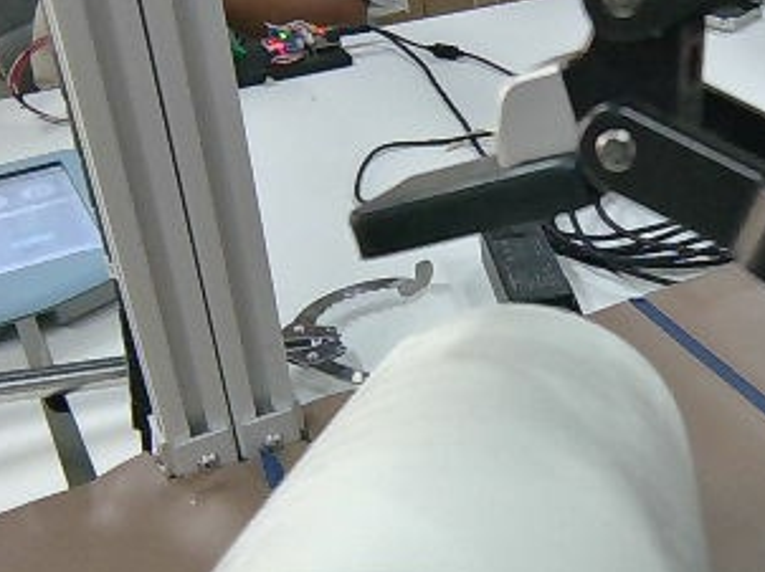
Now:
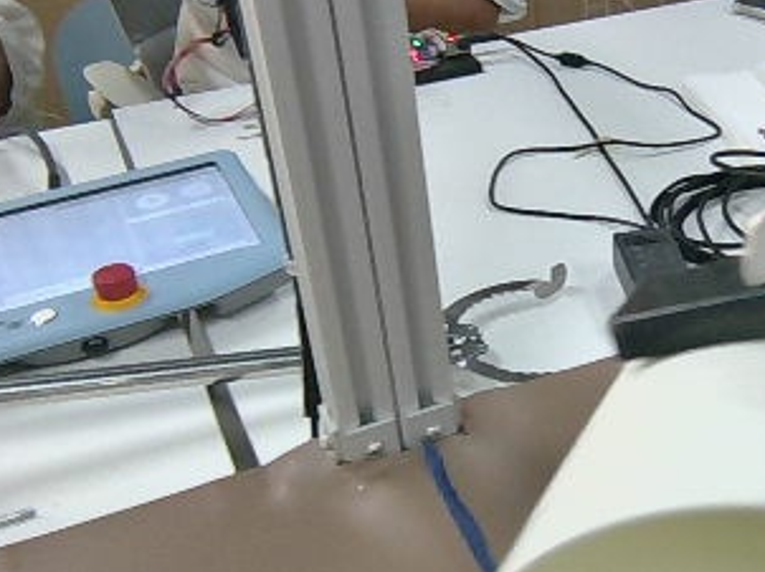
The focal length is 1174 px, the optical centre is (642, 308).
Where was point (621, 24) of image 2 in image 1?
[500, 15]
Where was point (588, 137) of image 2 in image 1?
[461, 130]
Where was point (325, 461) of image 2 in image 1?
[155, 476]
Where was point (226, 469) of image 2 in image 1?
[59, 487]
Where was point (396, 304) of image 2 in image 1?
[224, 303]
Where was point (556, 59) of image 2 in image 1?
[429, 51]
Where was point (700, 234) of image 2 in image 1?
[572, 227]
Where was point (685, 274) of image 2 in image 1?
moved
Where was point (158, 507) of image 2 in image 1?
out of view
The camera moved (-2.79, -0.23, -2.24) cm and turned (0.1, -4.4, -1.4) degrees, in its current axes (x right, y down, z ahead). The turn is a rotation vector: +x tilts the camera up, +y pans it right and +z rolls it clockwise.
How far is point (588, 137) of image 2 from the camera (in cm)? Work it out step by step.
Same point in image 1: (461, 130)
Lens distortion: small
With the camera's turn undone = (461, 130) rotated by (-0.1, 4.4, 1.4) degrees = (557, 130)
Parallax in x = 557 − 588 = -31 px
Pixels from centre = 557 − 642 = -85 px
Depth = (focal length × move right − pixels from centre × move ahead) ÷ parallax = (1174 × (-2.79) − (-85) × (-2.24)) ÷ (-31) = (-3275.46 − 190.4) ÷ (-31) = -3465.86 ÷ (-31) = 111.8 cm
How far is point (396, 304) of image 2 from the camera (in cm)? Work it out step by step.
Same point in image 1: (224, 303)
Lens distortion: small
With the camera's turn undone = (224, 303) rotated by (-0.1, 4.4, 1.4) degrees = (323, 296)
Parallax in x = 323 − 396 = -73 px
Pixels from centre = 323 − 642 = -319 px
Depth = (focal length × move right − pixels from centre × move ahead) ÷ parallax = (1174 × (-2.79) − (-319) × (-2.24)) ÷ (-73) = (-3275.46 − 714.56) ÷ (-73) = -3990.02 ÷ (-73) = 54.7 cm
